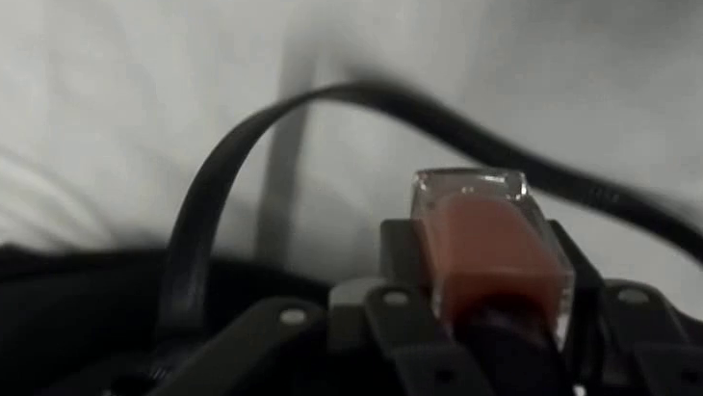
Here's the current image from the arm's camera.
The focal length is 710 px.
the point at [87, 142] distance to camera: 340 mm
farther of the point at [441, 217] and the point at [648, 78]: the point at [648, 78]
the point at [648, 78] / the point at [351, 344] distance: 216 mm
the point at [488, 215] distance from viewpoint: 152 mm
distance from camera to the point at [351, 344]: 122 mm
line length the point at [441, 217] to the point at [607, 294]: 38 mm
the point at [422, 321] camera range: 120 mm
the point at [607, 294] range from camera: 130 mm
